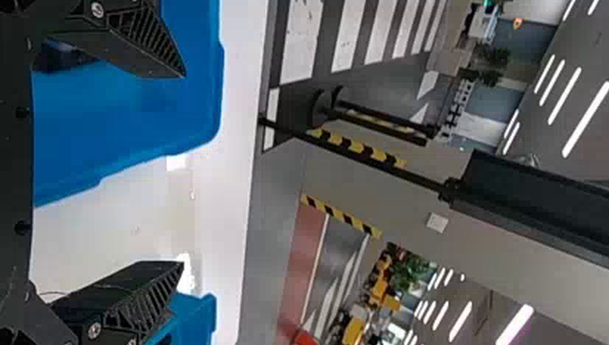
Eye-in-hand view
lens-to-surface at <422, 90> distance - 6.64m.
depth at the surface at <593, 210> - 1.33m.
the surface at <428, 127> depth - 2.53m.
